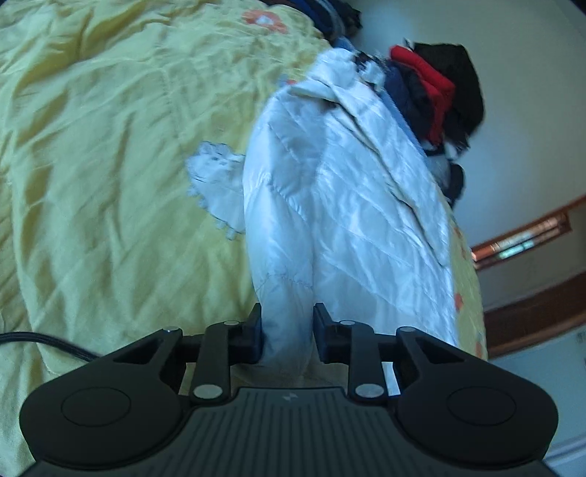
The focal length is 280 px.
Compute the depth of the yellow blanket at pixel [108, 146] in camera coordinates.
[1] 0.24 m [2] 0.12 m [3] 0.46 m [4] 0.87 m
2
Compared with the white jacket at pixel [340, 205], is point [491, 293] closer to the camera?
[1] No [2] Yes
1
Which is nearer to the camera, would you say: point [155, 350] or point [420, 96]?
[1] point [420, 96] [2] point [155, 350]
2
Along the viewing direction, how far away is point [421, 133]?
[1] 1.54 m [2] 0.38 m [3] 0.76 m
1
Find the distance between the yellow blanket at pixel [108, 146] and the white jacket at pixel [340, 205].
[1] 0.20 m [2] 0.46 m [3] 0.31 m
1
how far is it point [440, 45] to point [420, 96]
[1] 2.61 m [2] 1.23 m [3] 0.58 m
3
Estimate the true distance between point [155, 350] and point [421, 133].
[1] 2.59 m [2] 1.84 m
2
